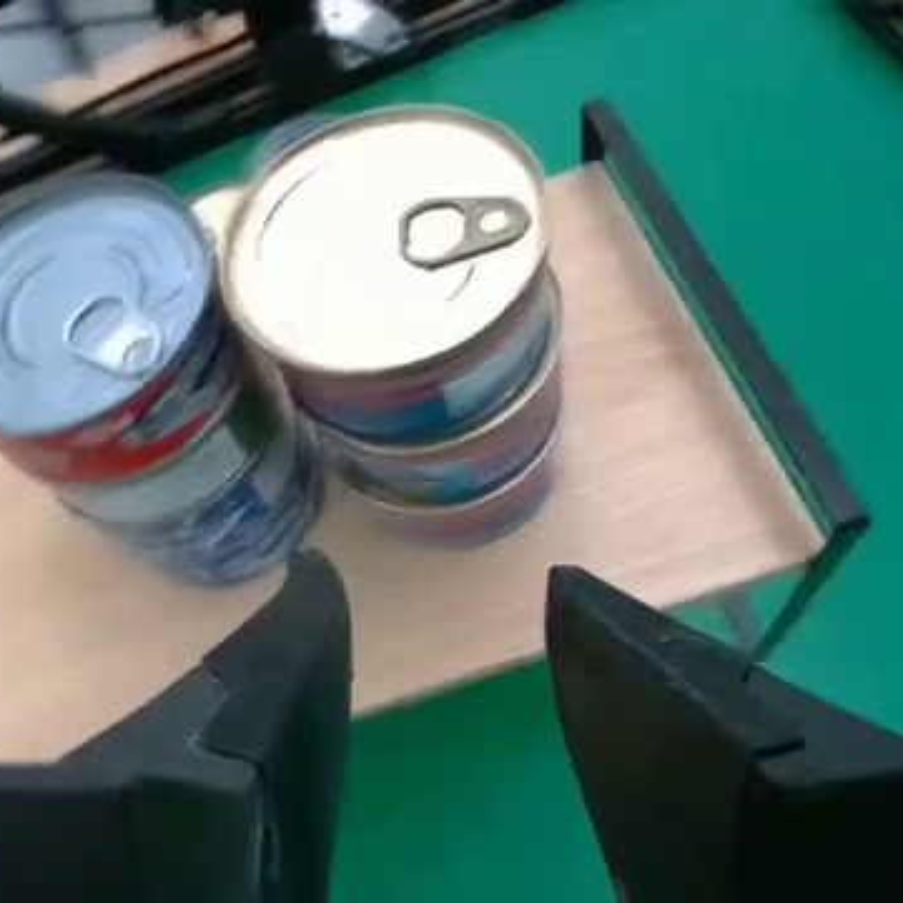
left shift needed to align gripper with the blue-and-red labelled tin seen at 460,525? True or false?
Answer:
false
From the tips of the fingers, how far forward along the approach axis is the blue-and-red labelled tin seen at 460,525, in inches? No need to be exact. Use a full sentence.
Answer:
The forward offset of the blue-and-red labelled tin seen at 460,525 from the gripper's fingertips along the approach axis is 6in.
